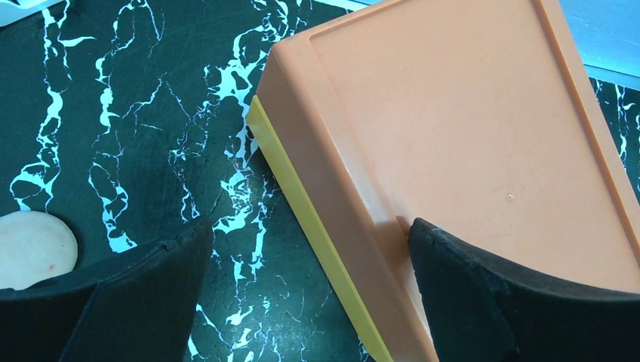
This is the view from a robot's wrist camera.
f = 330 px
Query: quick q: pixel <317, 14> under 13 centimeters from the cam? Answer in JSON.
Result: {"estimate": false}
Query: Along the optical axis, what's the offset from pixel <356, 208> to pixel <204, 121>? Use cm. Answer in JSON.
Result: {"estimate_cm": 12.2}
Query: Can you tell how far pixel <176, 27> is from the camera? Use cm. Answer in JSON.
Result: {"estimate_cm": 26.1}
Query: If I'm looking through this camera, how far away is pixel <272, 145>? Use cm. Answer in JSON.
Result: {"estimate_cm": 19.4}
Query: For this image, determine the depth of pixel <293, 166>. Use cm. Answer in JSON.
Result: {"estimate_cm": 18.2}
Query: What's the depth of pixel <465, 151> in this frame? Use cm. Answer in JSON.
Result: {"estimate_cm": 16.1}
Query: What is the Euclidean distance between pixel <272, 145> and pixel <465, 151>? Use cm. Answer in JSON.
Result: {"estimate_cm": 10.5}
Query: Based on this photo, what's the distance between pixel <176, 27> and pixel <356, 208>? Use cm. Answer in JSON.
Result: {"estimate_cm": 22.2}
